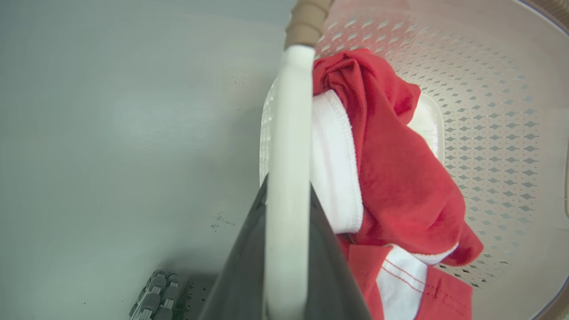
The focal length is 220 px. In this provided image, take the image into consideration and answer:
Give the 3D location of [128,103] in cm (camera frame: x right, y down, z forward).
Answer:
(-21.9, -9.4, 29.5)

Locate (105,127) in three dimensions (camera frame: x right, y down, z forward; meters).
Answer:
(-0.248, -0.059, 0.290)

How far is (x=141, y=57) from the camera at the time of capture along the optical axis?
0.295 meters

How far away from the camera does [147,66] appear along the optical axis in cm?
29.9

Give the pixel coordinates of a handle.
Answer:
[286,177]

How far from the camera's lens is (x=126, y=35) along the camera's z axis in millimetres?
287

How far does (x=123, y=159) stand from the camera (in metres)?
0.311

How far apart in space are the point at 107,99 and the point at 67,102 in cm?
4.8

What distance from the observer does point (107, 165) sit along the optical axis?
0.308 meters

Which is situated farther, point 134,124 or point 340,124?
point 134,124

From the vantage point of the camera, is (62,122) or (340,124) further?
(62,122)

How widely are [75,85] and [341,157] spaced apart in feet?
1.185

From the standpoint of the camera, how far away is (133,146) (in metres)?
0.310

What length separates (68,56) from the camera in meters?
0.266

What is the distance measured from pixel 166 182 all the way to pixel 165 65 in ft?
0.571

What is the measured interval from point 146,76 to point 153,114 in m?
0.053

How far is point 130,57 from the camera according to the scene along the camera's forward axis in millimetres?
290
